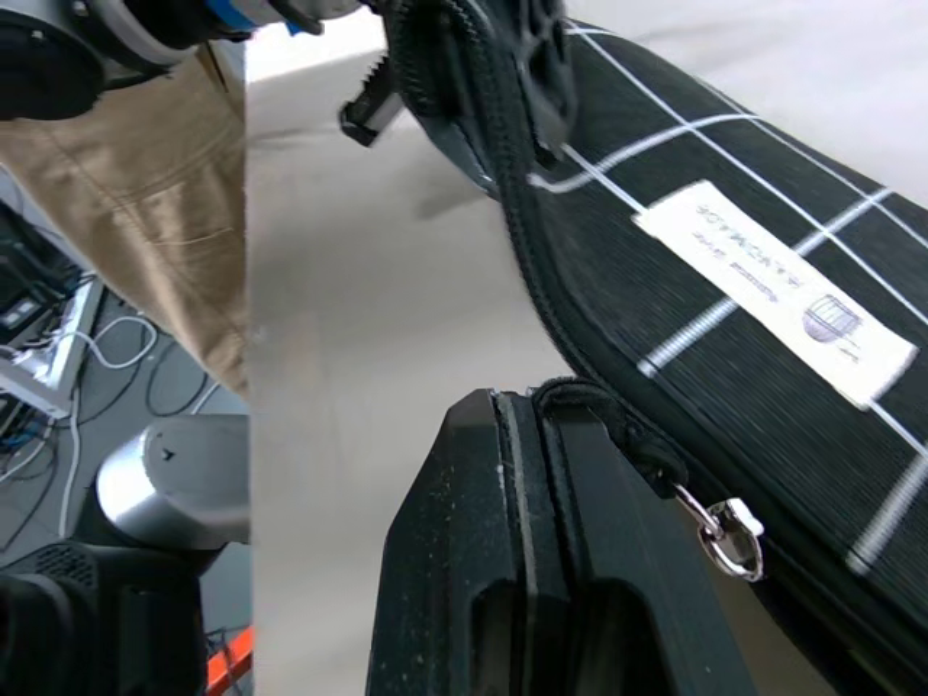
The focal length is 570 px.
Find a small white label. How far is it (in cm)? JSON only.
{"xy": [775, 292], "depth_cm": 11.9}
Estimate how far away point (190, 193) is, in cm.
66.0
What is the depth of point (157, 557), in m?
0.32
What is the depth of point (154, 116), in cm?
59.1
